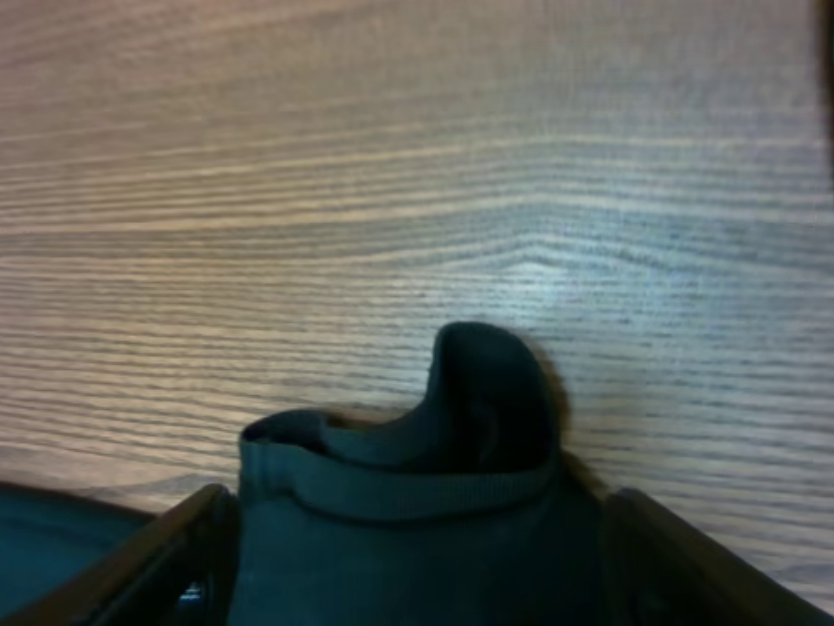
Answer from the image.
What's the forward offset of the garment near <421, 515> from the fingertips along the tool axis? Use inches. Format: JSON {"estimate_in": 2.4}
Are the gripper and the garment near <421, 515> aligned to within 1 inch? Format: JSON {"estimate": false}
